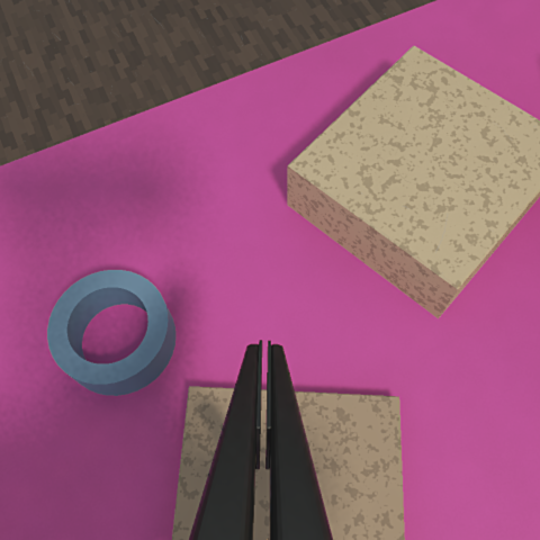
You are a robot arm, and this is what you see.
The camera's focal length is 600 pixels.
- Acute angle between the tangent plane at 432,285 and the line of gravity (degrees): 0 deg
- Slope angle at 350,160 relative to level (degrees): 0 deg
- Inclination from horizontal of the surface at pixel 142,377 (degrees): 89 deg
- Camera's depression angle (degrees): 65 deg
